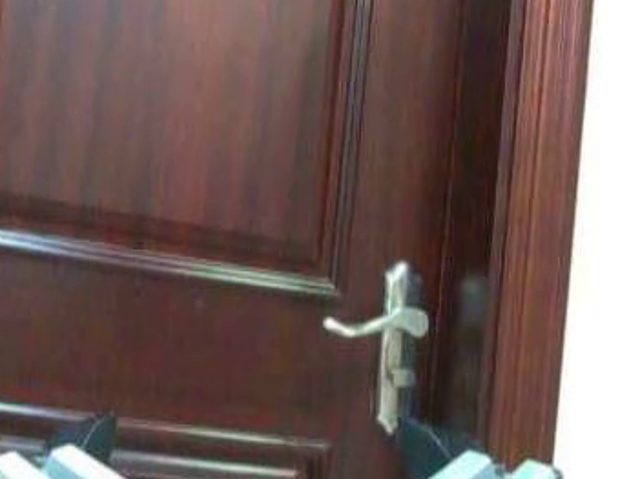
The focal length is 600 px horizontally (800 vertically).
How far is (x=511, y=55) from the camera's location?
2.114ft

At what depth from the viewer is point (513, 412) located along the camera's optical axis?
61.5 centimetres

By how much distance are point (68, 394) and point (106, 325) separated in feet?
0.224

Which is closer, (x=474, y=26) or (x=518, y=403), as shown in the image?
(x=518, y=403)

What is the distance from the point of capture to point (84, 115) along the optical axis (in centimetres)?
60.7

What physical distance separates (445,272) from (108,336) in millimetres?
381

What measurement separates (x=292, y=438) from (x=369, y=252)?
0.180 meters

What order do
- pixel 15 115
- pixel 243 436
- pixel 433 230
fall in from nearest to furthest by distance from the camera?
1. pixel 15 115
2. pixel 243 436
3. pixel 433 230

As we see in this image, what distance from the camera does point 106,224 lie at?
612mm

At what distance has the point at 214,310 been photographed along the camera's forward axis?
2.111 ft

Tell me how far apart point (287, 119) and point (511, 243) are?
0.829 ft

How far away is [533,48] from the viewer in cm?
63.1

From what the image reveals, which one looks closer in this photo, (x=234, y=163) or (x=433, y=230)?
(x=234, y=163)

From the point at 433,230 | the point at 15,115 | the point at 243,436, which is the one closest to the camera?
the point at 15,115

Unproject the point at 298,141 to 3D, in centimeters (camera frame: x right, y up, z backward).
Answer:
(-2.7, 8.4, -67.3)

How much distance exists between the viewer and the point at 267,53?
2.179 feet

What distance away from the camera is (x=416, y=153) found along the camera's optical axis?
71.1 cm

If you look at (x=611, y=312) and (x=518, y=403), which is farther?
(x=611, y=312)

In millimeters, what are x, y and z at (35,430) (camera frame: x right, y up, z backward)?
(-300, -152, -589)

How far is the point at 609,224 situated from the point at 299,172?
0.326 metres

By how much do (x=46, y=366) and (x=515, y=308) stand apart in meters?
0.482

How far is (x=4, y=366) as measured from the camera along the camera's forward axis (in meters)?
0.581

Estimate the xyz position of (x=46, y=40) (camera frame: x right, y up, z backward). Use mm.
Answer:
(-292, 160, -596)
